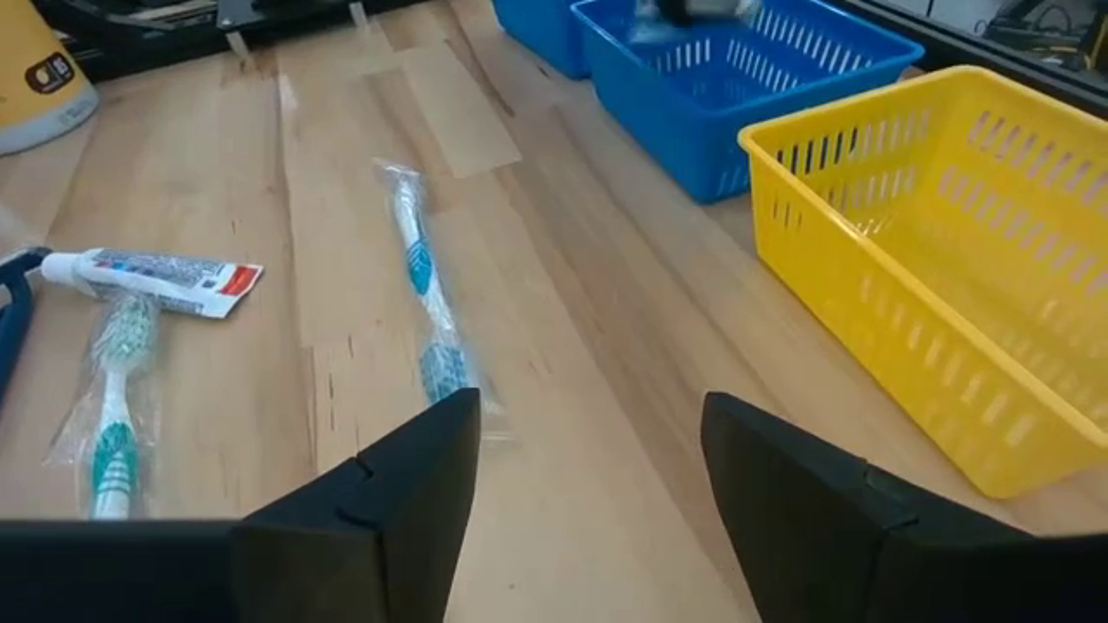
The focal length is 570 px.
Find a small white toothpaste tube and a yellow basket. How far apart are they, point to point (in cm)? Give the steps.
Small white toothpaste tube: pixel (198, 286), depth ≈ 26.7 cm
Yellow basket: pixel (932, 180), depth ≈ 24.7 cm
Gap across the image ≈ 33.9 cm
Depth gap = 26.7 − 24.7 = 2.0 cm
Straight-line distance = √(gap across the image² + depth gap²) = √(33.9² + 2.0²) = 34.0 cm
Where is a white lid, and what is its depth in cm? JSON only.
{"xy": [59, 262], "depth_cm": 27.2}
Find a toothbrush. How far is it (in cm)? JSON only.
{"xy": [128, 331], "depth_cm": 24.5}
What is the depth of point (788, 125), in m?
0.216
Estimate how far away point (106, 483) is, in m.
0.194
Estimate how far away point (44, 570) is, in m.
0.035
